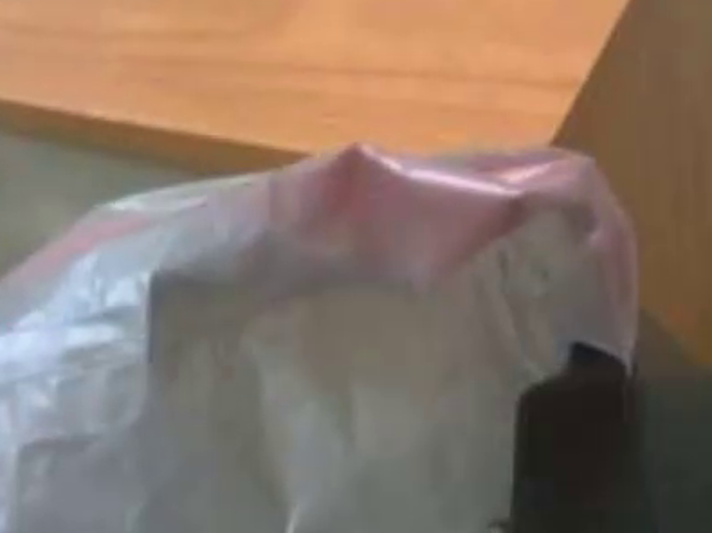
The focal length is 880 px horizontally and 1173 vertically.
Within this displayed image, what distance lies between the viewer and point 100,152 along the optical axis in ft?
1.28

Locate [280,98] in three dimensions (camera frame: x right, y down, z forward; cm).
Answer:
(-2.5, -4.4, 31.8)

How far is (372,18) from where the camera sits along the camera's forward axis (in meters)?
0.33

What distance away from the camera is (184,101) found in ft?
1.11

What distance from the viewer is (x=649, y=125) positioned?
0.32 meters

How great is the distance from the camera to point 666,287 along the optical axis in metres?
0.36

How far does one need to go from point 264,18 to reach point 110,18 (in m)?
0.08

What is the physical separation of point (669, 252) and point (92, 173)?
24.7cm

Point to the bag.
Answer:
[141,427]

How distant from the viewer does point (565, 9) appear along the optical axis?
29.8 cm

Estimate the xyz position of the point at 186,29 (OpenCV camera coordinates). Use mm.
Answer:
(-66, -72, 377)

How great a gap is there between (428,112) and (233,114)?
7.5 centimetres

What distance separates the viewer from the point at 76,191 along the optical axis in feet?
1.39

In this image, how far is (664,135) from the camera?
335 millimetres
